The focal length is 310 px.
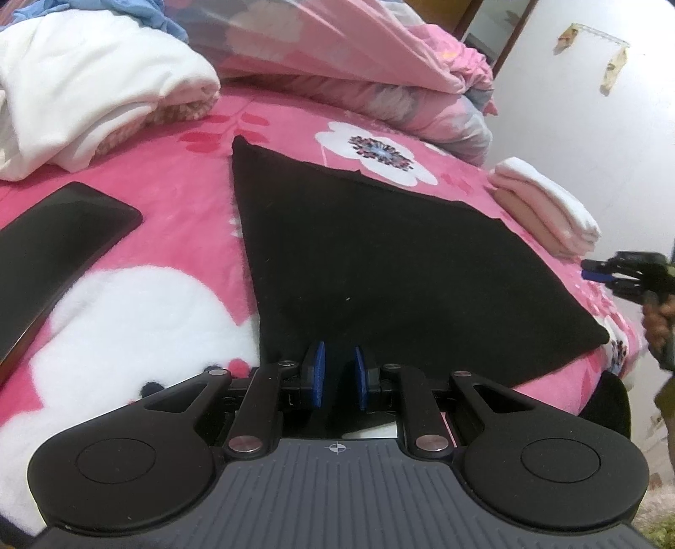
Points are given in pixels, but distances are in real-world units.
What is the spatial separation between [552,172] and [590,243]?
3.782 ft

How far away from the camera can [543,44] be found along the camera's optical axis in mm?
1250

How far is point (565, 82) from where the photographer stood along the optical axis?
3.858 ft

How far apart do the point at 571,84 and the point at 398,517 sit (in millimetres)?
2020

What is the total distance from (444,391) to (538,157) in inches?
72.18

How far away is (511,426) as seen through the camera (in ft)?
0.20

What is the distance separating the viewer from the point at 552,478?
4.4 centimetres

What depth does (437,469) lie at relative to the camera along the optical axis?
0.05 meters

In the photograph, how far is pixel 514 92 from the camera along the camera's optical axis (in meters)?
1.51

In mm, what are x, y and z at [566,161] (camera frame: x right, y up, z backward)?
(1171, 620, -1250)

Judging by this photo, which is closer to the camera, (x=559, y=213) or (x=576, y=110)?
(x=559, y=213)

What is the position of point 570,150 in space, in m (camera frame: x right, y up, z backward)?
(1.191, 0.673, -1.223)

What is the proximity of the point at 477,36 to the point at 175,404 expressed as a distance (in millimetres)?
2881

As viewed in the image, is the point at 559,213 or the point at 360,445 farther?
the point at 559,213

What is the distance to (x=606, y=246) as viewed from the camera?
1073mm

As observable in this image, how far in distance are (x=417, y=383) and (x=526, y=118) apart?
199.6cm

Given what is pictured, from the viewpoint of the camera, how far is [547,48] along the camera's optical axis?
122.6 centimetres

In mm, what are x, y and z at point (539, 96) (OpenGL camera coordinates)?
(1163, 1077, -1350)

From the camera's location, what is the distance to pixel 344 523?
1.62 inches

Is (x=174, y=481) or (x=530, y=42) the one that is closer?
(x=174, y=481)

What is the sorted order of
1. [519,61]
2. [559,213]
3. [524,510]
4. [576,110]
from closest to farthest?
[524,510], [559,213], [576,110], [519,61]

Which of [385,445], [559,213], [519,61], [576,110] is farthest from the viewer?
[519,61]

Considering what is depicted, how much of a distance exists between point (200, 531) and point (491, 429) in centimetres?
6.3
